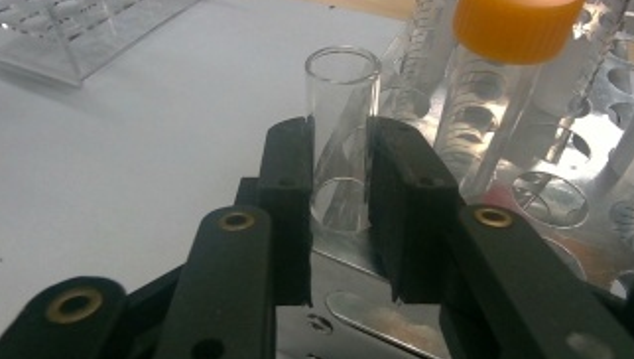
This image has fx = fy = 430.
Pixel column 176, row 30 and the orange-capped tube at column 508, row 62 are 11.5 in apart.
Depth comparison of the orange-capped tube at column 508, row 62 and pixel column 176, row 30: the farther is pixel column 176, row 30.
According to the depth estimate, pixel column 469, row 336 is 2.8 in from the camera.
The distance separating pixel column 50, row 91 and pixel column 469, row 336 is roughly 11.1 in.
